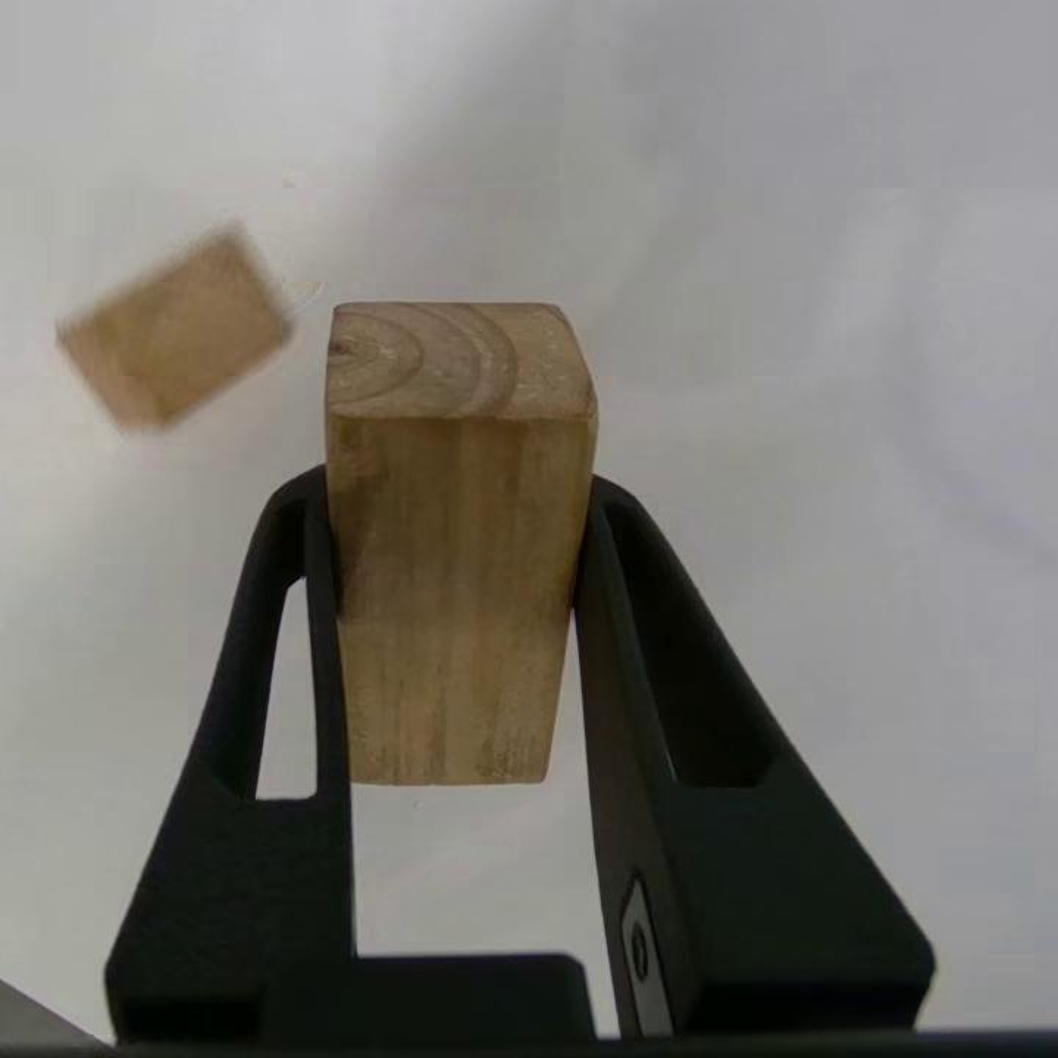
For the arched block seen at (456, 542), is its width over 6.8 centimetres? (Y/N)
N
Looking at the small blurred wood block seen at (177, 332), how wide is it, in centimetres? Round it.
The span of the small blurred wood block seen at (177, 332) from edge to edge is 3 centimetres.
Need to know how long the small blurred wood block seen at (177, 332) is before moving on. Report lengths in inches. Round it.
End to end, the small blurred wood block seen at (177, 332) spans about 2 inches.
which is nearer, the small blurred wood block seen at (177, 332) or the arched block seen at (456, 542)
Between the small blurred wood block seen at (177, 332) and the arched block seen at (456, 542), the lens is nearest to the arched block.
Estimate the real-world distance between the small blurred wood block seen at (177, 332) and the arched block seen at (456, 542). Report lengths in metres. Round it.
The small blurred wood block seen at (177, 332) and the arched block seen at (456, 542) are 0.11 metres apart.
